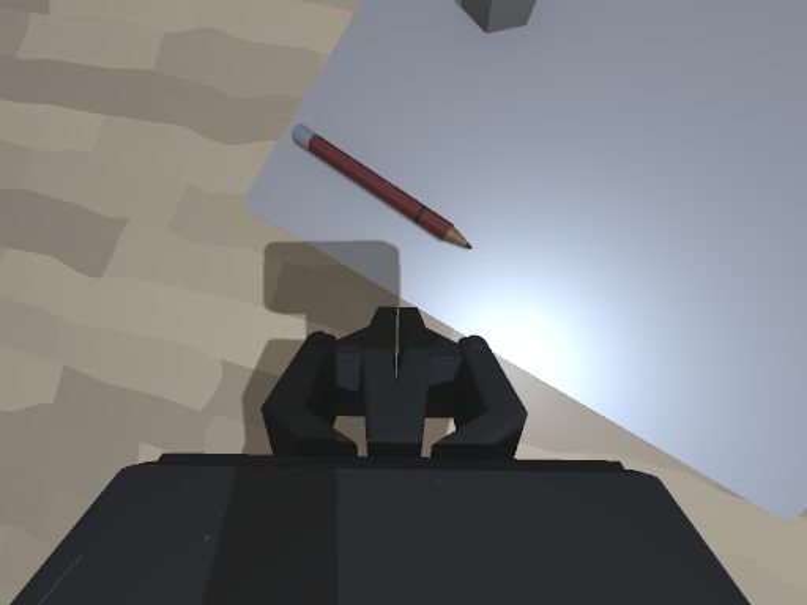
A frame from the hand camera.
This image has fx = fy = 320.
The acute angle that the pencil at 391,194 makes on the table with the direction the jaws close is 34 degrees.
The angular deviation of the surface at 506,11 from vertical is 0 degrees.
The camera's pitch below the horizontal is 83 degrees.
